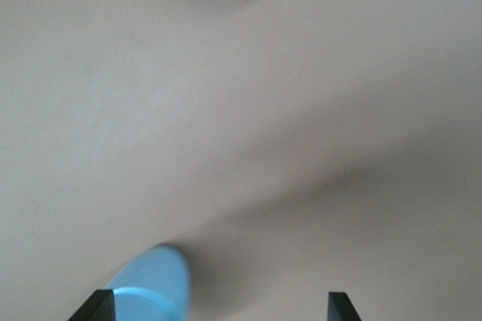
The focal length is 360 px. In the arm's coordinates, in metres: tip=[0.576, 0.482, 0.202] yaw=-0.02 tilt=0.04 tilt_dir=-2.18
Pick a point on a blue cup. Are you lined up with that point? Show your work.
Blue cup: pixel (151, 286)
Where the gripper would land: (240, 197)
Gap right in the image: about -0.068 m
Gap up in the image: about -0.048 m
Image right, in the arm's axes = (cos(yaw), sin(yaw)) = (cos(-0.02), sin(-0.02)) = (1.000, -0.020)
Image up, in the arm's axes = (-sin(yaw), cos(yaw)) = (0.020, 1.000)
Move = gap right * image right + gap up * image up = -0.068 * (1.000, -0.020) + (-0.048) * (0.020, 1.000) = (-0.069, -0.047) m
Target = tip + move = (0.576, 0.482) + (-0.069, -0.047) = (0.507, 0.435) m
Distance to move = sqrt((-0.069)^2 + (-0.047)^2) = 0.083 m
Lined up (within 0.02 m)? 0.083 >= 0.02, so no
